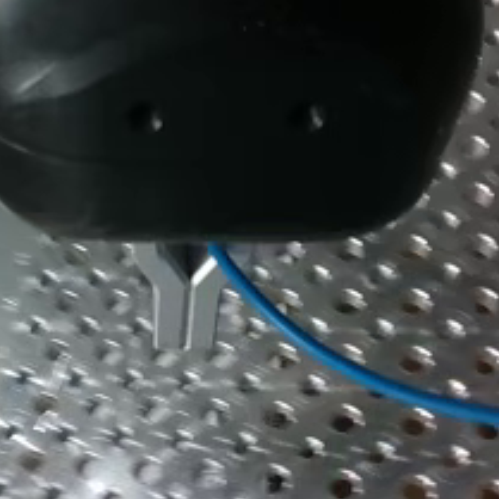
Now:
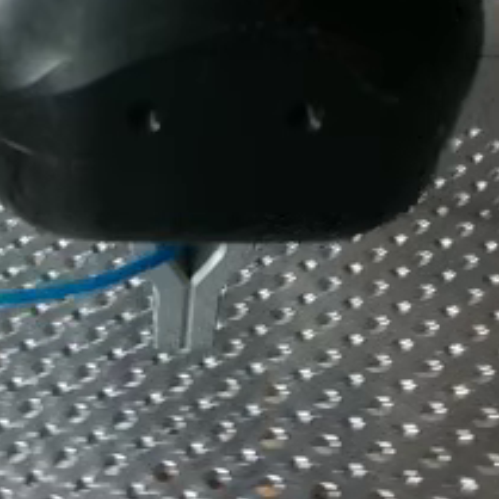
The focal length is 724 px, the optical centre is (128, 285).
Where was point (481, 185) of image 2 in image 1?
out of view
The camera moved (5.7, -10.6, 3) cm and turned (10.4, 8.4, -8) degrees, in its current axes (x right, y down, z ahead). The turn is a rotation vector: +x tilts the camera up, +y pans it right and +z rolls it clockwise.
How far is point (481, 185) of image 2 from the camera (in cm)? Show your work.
Match in image 1: out of view, so can't triangulate
Estimated depth: about 36.0 cm
